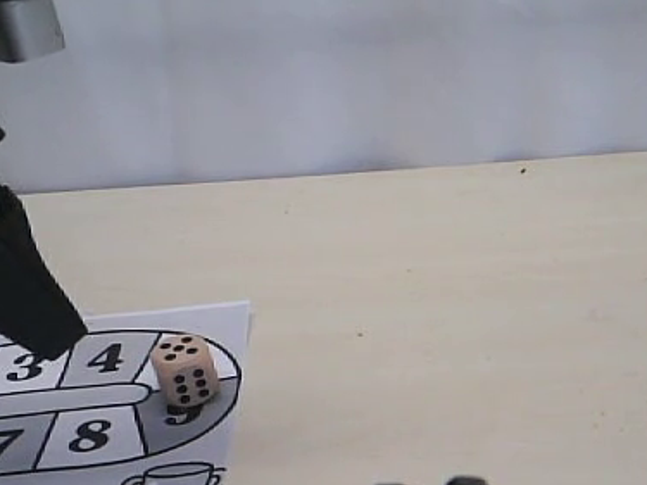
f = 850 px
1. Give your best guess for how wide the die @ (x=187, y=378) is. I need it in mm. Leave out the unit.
29
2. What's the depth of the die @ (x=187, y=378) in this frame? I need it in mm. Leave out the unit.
434
